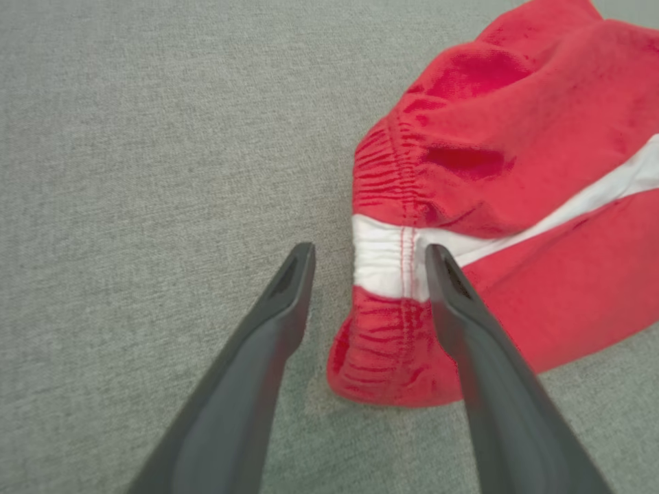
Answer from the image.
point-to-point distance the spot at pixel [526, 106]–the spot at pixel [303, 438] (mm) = 139
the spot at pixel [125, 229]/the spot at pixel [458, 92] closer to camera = spot at pixel [458, 92]
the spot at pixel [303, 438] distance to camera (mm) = 114
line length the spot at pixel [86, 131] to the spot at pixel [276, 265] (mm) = 112
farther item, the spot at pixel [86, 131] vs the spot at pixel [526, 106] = spot at pixel [86, 131]
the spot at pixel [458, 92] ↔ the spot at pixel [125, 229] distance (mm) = 138
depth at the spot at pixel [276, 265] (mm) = 137
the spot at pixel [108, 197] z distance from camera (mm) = 145
